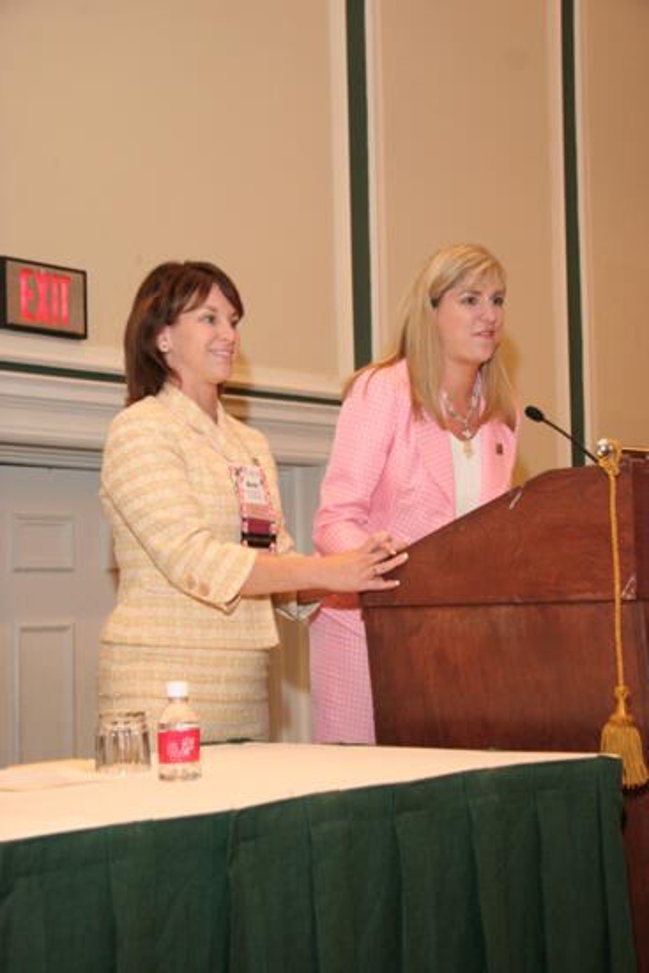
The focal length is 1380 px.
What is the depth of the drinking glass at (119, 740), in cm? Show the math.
Opposite edges: (123, 712), (123, 770)
Real size parallel to the image plane: about 8.4 cm
Size in pixels = 770 - 712 = 58 px
Distance = focal length * real size / size in pixels = 1380 * 8.4 / 58 = 199.9 cm
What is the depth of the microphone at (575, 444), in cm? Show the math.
Opposite edges: (525, 407), (598, 461)
Real size parallel to the image plane: about 15.7 cm
Size in pixels = sqrt((598 - 525)^2 + (461 - 407)^2) = 91 px
Distance = focal length * real size / size in pixels = 1380 * 15.7 / 91 = 238.1 cm
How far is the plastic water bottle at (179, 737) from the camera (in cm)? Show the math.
Opposite edges: (179, 680), (178, 779)
Real size parallel to the image plane: about 13.6 cm
Size in pixels = sqrt((179 - 178)^2 + (779 - 680)^2) = 99 px
Distance = focal length * real size / size in pixels = 1380 * 13.6 / 99 = 189.6 cm
